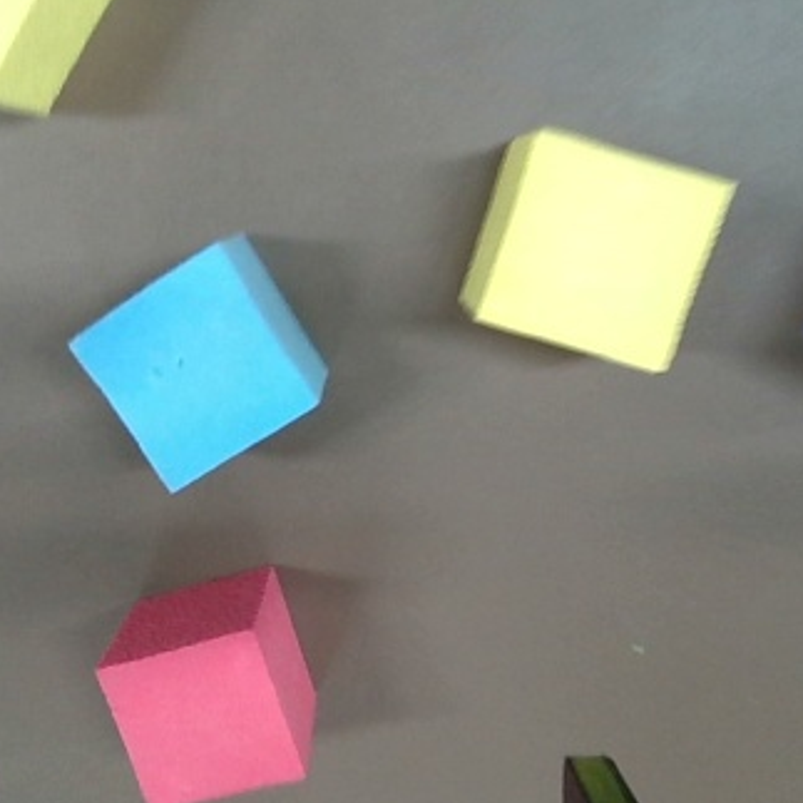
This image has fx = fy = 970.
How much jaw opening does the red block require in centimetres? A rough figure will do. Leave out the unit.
8
